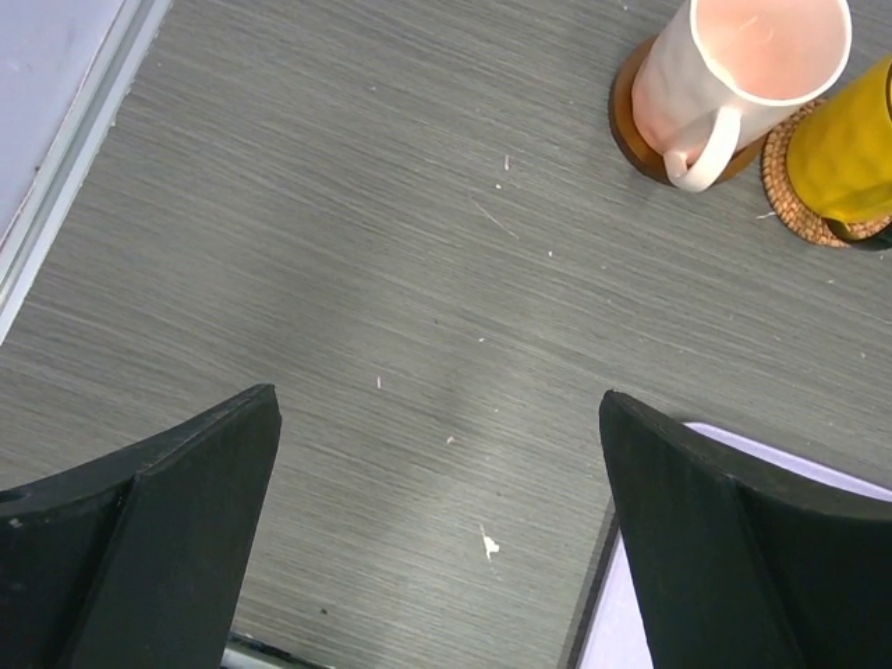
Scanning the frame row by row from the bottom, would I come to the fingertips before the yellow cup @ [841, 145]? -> yes
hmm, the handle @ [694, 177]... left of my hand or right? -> right
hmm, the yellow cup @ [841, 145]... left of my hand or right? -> right
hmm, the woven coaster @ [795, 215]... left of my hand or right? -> right
